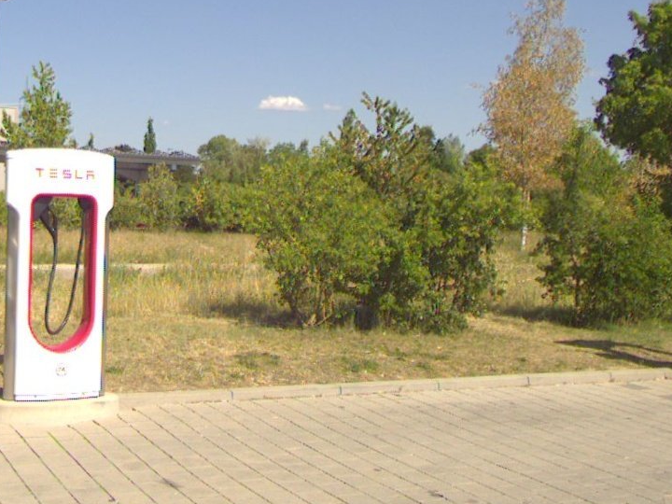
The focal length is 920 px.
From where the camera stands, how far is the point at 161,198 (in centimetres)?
3097

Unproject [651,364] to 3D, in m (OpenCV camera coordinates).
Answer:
(2.93, 1.04, 9.86)

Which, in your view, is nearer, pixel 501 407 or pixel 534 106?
pixel 501 407

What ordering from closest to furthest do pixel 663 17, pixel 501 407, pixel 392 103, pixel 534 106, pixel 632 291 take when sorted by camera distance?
pixel 501 407 < pixel 632 291 < pixel 663 17 < pixel 534 106 < pixel 392 103

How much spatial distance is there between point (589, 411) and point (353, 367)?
6.07 ft

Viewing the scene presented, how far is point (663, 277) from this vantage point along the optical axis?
12.9m

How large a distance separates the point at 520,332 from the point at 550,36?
82.1ft

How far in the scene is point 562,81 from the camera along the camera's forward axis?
3507 centimetres

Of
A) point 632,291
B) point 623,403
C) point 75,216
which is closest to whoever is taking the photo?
point 75,216

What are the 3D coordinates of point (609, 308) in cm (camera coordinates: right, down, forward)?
(347, 70, 1338)

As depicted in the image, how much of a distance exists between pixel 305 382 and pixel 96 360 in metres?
1.73

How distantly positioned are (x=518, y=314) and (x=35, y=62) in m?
21.0

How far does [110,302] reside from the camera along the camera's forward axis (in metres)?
10.5

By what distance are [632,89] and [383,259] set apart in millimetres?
10327

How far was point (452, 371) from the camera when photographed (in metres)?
8.52

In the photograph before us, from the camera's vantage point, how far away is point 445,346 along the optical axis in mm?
9542

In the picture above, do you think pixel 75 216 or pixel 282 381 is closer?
pixel 75 216

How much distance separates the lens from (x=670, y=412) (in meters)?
8.10

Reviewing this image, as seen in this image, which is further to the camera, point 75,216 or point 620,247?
point 620,247

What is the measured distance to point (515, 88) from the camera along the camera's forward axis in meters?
31.5

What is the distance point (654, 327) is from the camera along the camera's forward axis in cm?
1248

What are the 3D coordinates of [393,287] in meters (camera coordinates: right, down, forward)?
(0.58, 0.38, 10.65)

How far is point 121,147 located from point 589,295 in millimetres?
41655
